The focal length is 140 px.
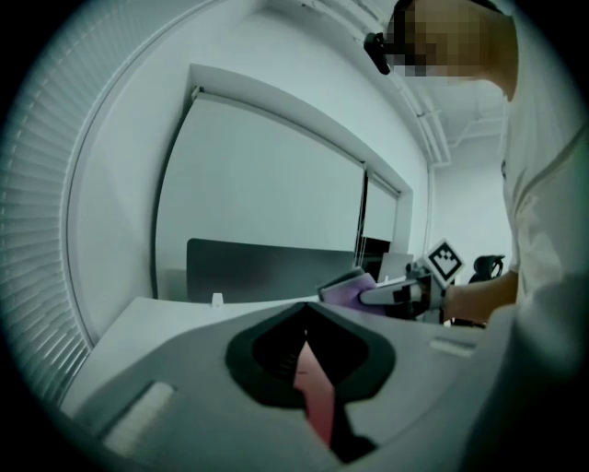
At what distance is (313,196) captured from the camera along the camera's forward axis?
88.1 cm

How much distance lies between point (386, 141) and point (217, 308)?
178.4cm

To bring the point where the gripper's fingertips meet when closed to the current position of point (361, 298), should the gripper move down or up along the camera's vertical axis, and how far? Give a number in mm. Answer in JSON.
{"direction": "down", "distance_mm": 68}

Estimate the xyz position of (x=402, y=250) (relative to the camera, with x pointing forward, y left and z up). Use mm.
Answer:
(1552, -1336, -199)

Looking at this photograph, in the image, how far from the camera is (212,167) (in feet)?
1.862

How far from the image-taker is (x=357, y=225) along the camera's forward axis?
1.157 metres

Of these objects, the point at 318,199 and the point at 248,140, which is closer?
the point at 248,140

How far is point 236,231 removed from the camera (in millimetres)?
663

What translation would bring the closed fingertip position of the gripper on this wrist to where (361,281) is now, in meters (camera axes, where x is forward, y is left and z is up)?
(0.143, -0.114, -0.038)

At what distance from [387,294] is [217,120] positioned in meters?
0.971

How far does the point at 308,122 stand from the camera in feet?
2.526

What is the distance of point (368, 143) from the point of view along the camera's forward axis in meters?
0.925

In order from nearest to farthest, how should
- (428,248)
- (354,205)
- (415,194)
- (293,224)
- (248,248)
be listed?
1. (248,248)
2. (293,224)
3. (354,205)
4. (415,194)
5. (428,248)

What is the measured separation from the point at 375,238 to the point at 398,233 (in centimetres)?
52.4

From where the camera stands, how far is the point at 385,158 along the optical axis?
1.067m

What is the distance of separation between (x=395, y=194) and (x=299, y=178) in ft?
4.944

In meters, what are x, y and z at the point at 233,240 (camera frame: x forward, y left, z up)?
(0.657, 0.330, -0.026)

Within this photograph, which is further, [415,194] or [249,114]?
[415,194]

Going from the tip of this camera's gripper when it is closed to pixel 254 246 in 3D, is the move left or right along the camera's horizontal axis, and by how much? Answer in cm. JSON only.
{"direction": "left", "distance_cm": 18.0}

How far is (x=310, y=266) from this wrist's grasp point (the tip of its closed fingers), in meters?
0.568

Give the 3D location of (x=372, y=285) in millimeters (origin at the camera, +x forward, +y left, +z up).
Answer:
(251, -146, -101)

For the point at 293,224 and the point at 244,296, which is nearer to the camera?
the point at 244,296

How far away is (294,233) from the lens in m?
0.832

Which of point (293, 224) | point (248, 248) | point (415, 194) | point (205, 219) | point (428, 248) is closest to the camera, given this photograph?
point (248, 248)

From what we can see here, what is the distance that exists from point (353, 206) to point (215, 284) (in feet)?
3.572

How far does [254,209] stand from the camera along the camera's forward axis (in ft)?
2.290

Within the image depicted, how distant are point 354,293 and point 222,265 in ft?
1.463
